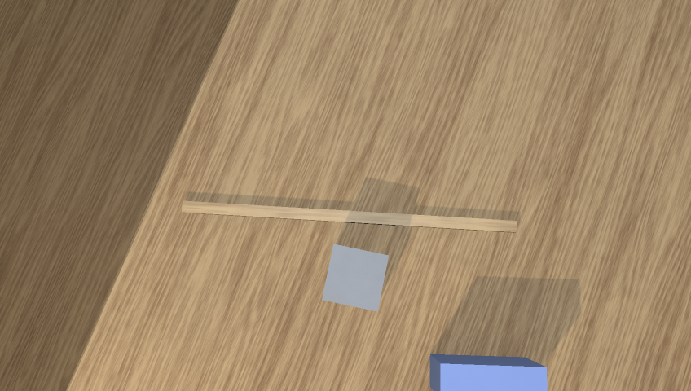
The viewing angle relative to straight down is 8 deg.
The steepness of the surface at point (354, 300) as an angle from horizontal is 0 deg.
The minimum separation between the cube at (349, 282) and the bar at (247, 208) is 0.017 metres.
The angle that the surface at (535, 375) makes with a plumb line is 90 deg.
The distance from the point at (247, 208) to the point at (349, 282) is 0.092 metres.
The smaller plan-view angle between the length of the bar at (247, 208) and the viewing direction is 88 deg.
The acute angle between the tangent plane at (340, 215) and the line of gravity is 90 deg.
